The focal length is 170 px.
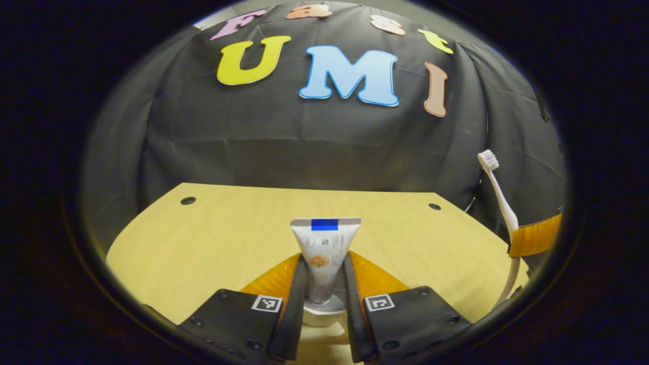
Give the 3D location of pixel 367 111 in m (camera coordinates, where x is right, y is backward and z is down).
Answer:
(0.163, -0.536, -0.327)

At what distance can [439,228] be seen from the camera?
1.305ft

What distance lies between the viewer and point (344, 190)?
2.101 feet

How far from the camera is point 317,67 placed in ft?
1.45

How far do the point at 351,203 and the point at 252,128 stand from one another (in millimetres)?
475

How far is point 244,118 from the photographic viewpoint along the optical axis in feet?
1.66

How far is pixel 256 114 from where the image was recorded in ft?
1.66

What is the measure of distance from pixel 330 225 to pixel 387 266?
0.25m

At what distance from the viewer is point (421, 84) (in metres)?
0.48

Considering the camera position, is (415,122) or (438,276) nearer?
(438,276)

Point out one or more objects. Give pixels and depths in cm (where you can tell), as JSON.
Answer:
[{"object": "white cup", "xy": [322, 312]}, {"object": "yellow wooden desktop", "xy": [223, 228], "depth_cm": 31.6}, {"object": "toothpaste", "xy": [324, 243], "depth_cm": 10.7}, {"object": "toothbrush", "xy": [499, 195]}]

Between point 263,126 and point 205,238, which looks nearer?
point 205,238

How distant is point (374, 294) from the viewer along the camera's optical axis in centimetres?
7.1

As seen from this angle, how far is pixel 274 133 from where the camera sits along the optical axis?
0.55m

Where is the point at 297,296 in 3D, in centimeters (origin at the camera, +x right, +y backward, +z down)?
(-1.6, -7.4, 7.2)

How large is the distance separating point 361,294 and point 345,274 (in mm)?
30

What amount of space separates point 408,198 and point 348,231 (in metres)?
0.61

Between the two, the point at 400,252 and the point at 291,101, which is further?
the point at 291,101
